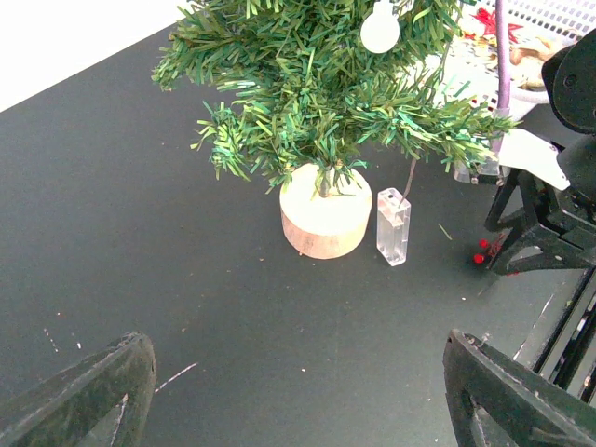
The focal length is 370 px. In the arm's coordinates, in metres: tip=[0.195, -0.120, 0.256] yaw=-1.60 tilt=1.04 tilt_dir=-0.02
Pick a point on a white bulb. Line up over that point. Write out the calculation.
White bulb: at (379, 32)
Going straight down, the gripper lands at: (305, 434)
Gap right in the image ≈ 0.030 m
Gap up in the image ≈ 0.120 m
Image right, in the arm's axes = (cos(yaw), sin(yaw)) = (cos(-1.60), sin(-1.60)) = (-0.029, -1.000)
Image up, in the arm's axes = (-sin(yaw), cos(yaw)) = (1.000, -0.029)
Move = gap right * image right + gap up * image up = 0.030 * (-0.029, -1.000) + 0.120 * (1.000, -0.029) = (0.119, -0.033) m
Target = tip + move = (0.195, -0.120) + (0.119, -0.033) = (0.314, -0.153) m
Distance to move = sqrt(0.119^2 + (-0.033)^2) = 0.123 m
Lined up before moving (within 0.02 m)? 0.123 >= 0.02, so no
